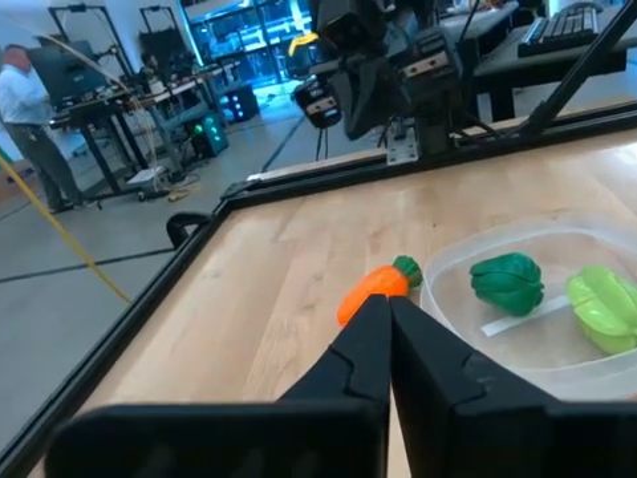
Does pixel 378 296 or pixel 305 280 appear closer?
pixel 378 296

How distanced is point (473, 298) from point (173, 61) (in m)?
4.43

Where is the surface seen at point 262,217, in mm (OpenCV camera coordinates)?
(-89, -35, 702)

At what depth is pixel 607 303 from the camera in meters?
0.27

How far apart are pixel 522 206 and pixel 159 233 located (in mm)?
2802

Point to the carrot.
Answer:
(376, 287)

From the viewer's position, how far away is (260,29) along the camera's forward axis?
14.723ft

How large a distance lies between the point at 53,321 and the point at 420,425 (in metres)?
2.62

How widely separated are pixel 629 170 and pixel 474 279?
0.31 meters

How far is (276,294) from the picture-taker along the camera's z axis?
0.48m

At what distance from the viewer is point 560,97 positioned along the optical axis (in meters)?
0.59

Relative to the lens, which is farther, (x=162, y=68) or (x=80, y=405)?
(x=162, y=68)

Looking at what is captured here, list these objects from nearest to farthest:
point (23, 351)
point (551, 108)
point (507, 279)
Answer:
point (507, 279) < point (551, 108) < point (23, 351)

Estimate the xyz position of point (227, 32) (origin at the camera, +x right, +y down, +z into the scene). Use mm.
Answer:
(-913, -2090, 4437)

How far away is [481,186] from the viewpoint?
568 mm

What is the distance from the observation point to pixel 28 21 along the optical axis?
398.7 cm

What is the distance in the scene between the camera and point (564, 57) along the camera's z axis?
0.83 meters

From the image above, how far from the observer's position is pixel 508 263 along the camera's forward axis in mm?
328
